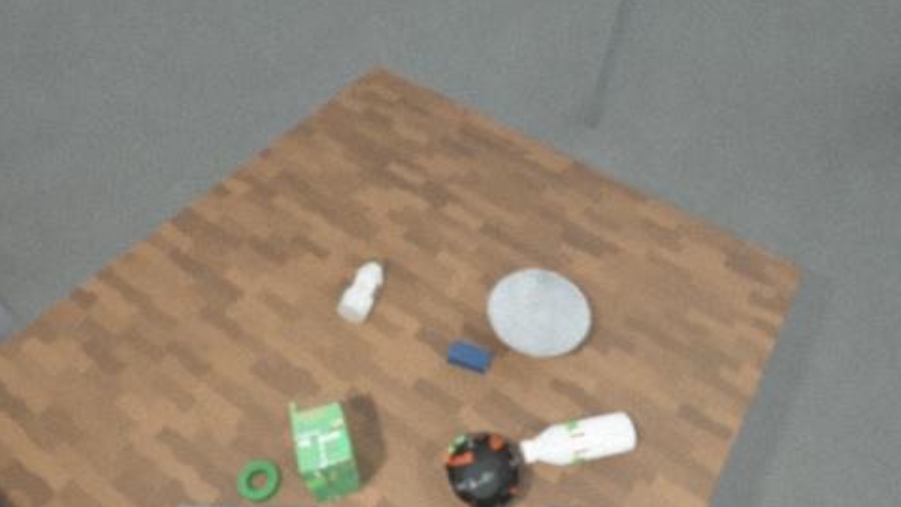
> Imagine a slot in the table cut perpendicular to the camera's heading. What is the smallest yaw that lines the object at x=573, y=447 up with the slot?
13 deg
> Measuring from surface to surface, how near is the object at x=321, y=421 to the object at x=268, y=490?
4.8 centimetres
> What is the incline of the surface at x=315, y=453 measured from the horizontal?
0 deg
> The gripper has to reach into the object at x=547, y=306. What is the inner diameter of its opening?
15.8 centimetres
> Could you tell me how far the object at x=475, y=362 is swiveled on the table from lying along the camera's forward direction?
74 deg
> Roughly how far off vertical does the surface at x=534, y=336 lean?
90 deg
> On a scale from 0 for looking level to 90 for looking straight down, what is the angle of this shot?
52 deg
